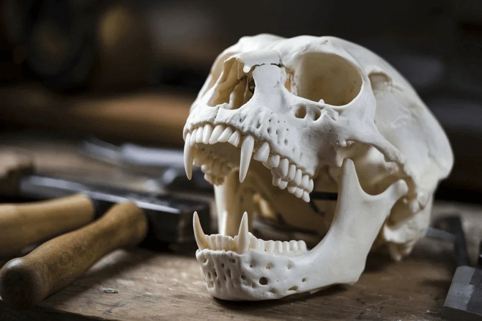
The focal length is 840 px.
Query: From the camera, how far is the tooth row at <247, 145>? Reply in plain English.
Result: From the viewpoint of this photo, the tooth row at <247, 145> is 0.58m away.
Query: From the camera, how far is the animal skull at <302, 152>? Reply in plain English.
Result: From the viewpoint of this photo, the animal skull at <302, 152> is 0.60m away.
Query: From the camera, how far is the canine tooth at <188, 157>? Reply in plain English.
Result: From the viewpoint of this photo, the canine tooth at <188, 157> is 0.61m away.
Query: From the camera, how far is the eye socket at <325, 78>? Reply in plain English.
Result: From the viewpoint of this photo, the eye socket at <325, 78> is 0.66m away.
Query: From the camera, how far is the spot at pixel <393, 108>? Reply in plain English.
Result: From the viewpoint of this photo, the spot at pixel <393, 108> is 0.66m away.
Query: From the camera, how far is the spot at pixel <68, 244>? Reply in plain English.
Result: From the viewpoint of this photo, the spot at pixel <68, 244> is 0.61m away.
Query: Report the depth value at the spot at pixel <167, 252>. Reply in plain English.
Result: The camera's distance to the spot at pixel <167, 252> comes out to 0.72m.
